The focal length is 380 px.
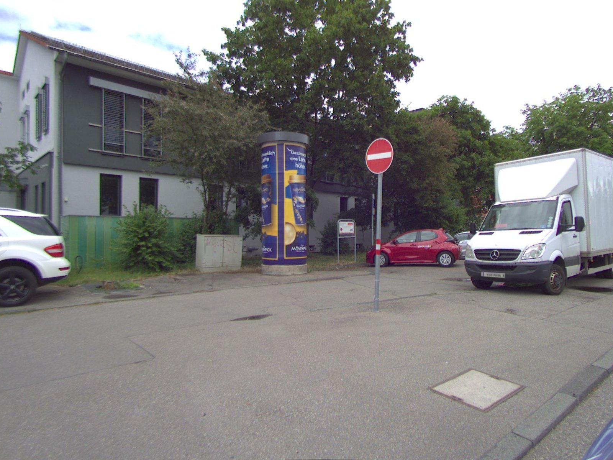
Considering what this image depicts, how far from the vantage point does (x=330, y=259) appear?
1719cm

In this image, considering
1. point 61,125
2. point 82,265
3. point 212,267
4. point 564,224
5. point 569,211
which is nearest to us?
point 564,224

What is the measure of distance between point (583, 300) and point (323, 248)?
13.7m

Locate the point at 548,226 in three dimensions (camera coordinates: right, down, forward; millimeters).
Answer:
(5447, -77, 8317)

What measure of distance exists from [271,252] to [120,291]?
13.7ft

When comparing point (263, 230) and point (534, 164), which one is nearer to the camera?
point (534, 164)

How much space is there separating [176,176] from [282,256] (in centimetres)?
862

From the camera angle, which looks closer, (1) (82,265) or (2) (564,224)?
(2) (564,224)

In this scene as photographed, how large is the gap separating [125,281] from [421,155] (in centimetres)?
1367

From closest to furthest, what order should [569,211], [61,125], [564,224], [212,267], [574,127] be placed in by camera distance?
[564,224]
[569,211]
[212,267]
[61,125]
[574,127]

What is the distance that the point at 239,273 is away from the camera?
1157 cm

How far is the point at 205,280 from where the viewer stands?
1031 centimetres

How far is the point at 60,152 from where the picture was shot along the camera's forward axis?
14.5 metres

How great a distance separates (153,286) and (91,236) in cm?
464

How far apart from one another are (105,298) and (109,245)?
4.36m

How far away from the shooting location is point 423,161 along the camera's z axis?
1865 centimetres

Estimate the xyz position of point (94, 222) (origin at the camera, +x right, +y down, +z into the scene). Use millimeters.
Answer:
(-6954, -247, 12824)

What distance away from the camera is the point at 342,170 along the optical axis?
15.7m

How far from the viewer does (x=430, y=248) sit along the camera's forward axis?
14655mm

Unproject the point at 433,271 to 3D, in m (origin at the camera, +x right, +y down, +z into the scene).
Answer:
(4.33, 1.36, 12.81)

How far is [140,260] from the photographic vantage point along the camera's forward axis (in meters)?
11.9

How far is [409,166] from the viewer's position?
1805 cm

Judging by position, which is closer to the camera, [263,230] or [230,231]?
[263,230]
